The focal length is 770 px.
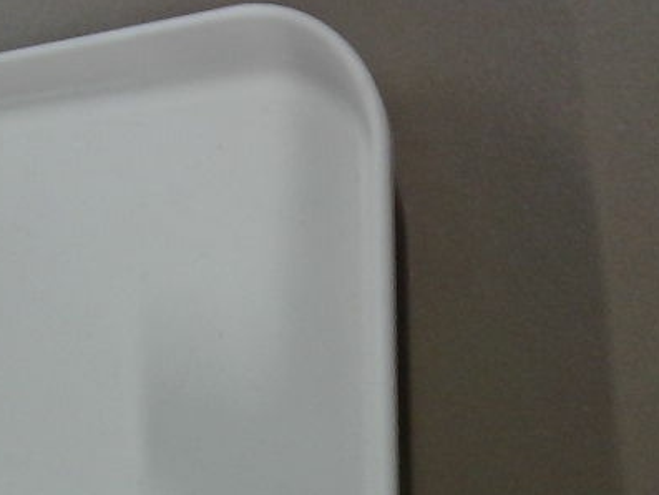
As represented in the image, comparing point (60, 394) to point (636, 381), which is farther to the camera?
point (60, 394)

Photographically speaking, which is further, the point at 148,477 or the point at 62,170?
the point at 62,170

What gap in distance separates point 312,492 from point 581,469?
5.9 centimetres

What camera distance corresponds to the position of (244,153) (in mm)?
191

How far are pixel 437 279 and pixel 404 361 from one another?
2.0 centimetres

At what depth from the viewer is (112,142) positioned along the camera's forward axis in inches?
8.15

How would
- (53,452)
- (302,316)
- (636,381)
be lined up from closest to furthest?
(636,381) < (302,316) < (53,452)

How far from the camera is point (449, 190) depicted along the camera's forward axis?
0.17 meters

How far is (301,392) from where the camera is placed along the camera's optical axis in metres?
0.18

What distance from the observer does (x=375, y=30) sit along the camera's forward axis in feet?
0.60

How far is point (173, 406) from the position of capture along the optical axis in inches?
7.50

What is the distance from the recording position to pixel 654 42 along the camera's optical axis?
15.7 cm

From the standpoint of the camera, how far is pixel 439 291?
0.17m

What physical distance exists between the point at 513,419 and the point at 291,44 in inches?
3.92

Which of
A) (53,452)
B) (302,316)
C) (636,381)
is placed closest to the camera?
(636,381)

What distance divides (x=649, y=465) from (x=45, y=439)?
0.487 ft

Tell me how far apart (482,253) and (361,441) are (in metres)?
0.05

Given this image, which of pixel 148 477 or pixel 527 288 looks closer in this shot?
pixel 527 288

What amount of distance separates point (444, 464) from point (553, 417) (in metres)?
0.03

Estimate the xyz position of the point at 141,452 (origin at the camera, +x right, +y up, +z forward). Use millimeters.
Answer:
(-47, -52, 192)

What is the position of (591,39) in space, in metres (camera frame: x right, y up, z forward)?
(0.055, 0.044, 0.162)

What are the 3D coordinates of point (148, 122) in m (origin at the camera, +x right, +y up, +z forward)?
(-0.048, 0.033, 0.203)

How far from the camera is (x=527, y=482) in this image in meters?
0.16
